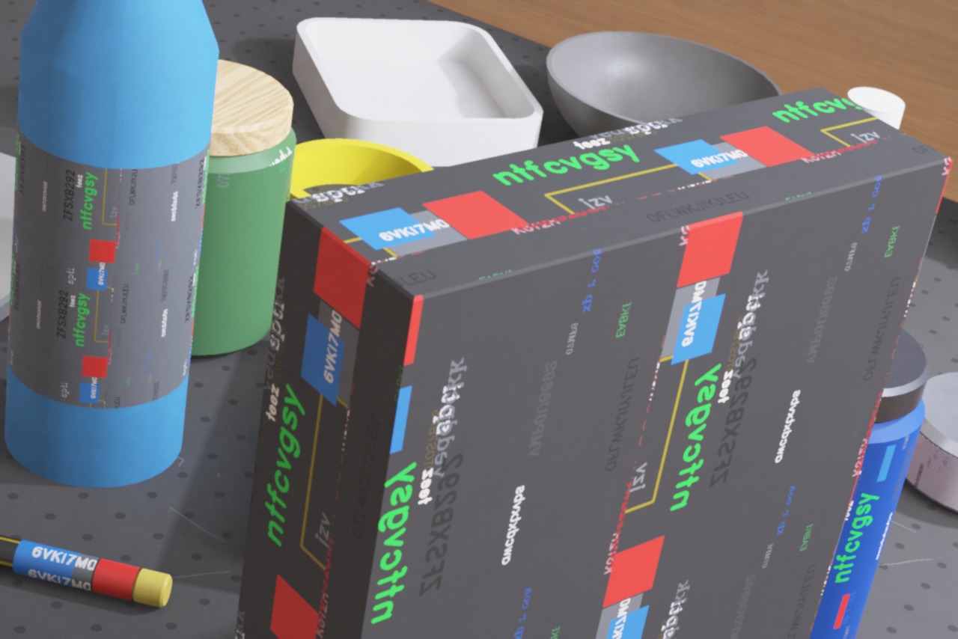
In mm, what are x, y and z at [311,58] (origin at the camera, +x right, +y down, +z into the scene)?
(-99, -155, 1197)

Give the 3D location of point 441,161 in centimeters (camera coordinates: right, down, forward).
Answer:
(-2.2, -9.1, 116.0)

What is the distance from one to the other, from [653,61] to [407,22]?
156 mm

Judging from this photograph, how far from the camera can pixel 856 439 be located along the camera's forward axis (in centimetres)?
63.1

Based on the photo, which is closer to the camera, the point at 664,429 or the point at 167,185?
the point at 664,429

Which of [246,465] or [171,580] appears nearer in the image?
[171,580]

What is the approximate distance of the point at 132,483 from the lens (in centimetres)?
85.1

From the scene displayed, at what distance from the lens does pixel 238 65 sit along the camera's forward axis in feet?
3.092

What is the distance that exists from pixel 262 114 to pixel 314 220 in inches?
16.37

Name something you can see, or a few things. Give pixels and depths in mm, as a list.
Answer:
- bowl (646,80): 1266 mm

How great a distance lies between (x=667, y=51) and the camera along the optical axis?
49.87 inches

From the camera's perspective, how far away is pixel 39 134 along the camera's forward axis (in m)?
0.773

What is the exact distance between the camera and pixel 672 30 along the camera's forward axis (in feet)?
12.607

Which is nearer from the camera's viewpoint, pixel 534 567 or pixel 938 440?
pixel 534 567

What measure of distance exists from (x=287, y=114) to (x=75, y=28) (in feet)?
0.559

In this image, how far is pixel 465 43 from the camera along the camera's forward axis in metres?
1.280

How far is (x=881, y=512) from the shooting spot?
0.745 meters

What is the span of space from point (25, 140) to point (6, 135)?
0.342 meters
